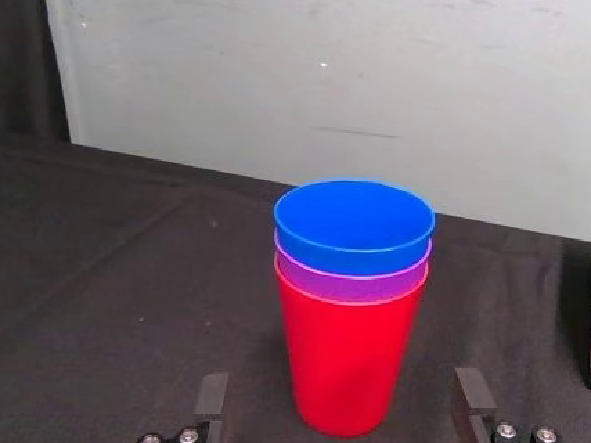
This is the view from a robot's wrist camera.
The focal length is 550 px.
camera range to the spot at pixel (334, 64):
728mm
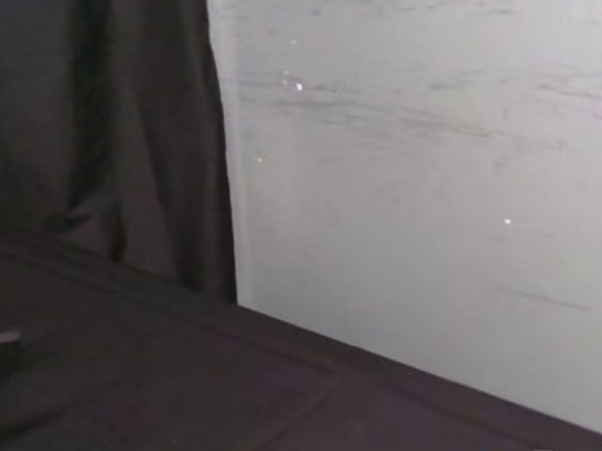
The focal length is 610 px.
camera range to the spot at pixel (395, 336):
869mm
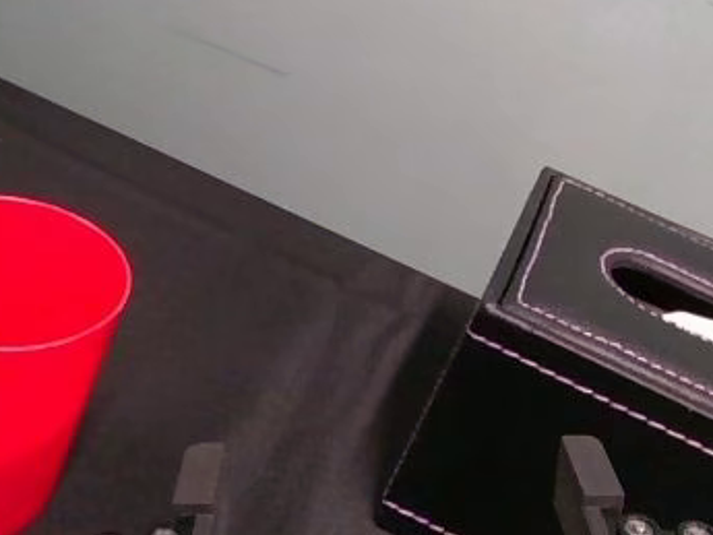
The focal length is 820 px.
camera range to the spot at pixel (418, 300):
401mm
